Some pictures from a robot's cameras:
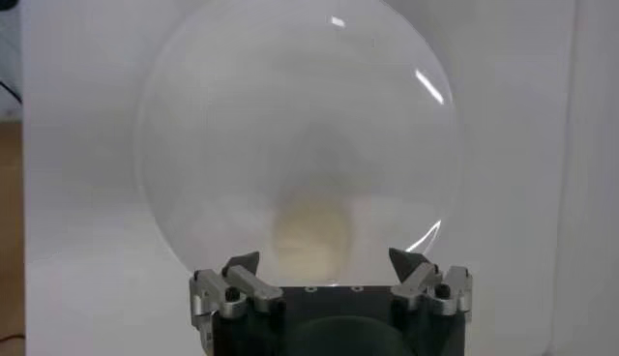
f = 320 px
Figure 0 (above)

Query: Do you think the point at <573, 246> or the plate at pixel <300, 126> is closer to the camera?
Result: plate at pixel <300, 126>
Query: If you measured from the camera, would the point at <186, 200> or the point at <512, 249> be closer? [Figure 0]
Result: point at <186, 200>
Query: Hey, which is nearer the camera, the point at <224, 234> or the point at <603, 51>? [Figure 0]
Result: point at <224, 234>
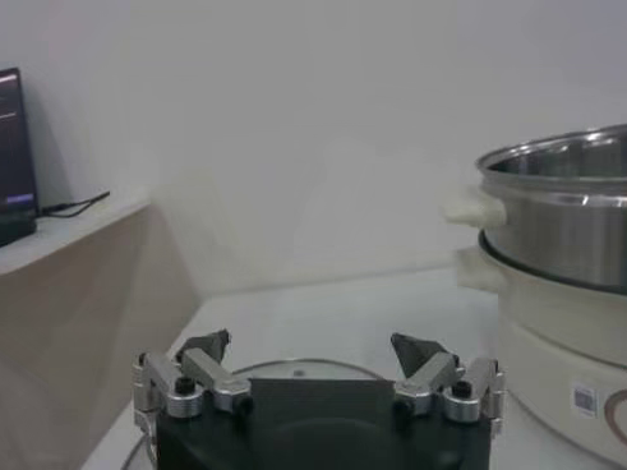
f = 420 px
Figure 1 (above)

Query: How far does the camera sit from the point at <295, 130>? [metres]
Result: 0.692
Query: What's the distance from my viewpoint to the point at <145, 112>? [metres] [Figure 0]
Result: 0.260
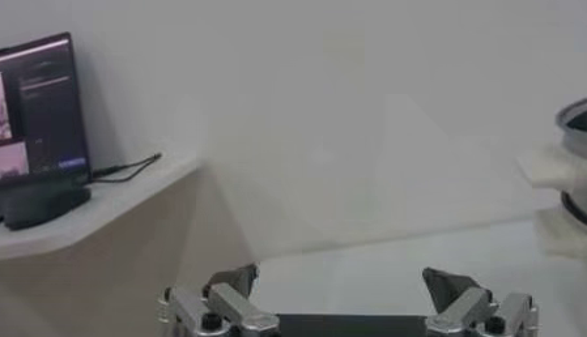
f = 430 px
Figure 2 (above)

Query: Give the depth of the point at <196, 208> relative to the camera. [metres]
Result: 0.788
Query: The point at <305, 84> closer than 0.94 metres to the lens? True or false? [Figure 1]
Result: true
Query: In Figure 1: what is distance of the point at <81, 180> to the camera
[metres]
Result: 0.740
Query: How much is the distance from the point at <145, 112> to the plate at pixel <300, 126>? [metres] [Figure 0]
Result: 0.136
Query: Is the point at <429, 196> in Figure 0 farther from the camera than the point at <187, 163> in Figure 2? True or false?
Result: false
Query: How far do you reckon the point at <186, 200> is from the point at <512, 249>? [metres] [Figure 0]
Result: 0.392
